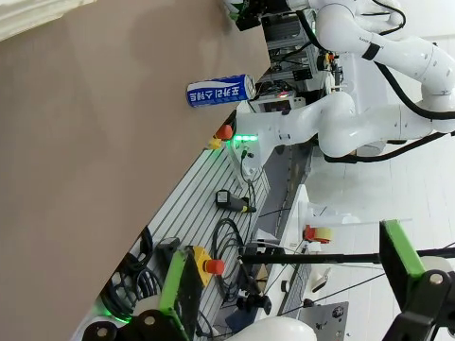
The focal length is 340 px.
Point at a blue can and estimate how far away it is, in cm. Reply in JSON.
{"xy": [232, 89], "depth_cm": 66.7}
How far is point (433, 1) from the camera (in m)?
3.172
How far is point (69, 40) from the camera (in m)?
0.409
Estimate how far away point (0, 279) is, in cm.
27.4
